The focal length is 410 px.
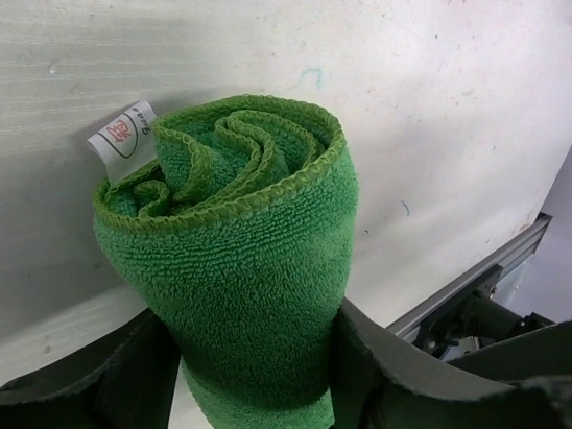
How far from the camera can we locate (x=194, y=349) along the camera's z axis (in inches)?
4.11

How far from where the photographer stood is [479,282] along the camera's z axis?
1.680 ft

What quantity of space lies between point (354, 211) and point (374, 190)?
15.6cm

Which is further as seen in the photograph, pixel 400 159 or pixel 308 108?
pixel 400 159

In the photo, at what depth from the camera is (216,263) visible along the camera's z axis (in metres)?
0.086

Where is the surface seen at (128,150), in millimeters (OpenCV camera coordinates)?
(-49, -20, 127)

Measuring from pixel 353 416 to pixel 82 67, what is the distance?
0.114 metres

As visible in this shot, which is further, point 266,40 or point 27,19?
point 266,40

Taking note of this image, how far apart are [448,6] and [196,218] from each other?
0.688 feet

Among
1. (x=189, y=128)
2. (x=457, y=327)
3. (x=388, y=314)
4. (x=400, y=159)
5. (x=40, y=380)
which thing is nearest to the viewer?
(x=40, y=380)

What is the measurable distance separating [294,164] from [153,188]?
0.040m

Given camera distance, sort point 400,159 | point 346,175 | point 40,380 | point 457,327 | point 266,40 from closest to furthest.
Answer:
point 40,380 → point 346,175 → point 266,40 → point 400,159 → point 457,327

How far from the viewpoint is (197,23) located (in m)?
0.131

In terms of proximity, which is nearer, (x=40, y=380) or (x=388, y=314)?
(x=40, y=380)

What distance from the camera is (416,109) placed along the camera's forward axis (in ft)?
0.810

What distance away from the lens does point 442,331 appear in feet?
1.558

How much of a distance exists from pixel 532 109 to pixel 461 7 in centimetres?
21.4

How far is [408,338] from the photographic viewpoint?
0.435 meters

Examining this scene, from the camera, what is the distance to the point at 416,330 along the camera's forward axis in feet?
1.459

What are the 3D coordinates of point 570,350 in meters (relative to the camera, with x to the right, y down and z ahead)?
(0.099, 0.047, 0.142)

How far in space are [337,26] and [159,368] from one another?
0.489 ft

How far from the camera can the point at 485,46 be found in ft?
0.895

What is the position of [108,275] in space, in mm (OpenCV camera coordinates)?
(-66, 22, 147)
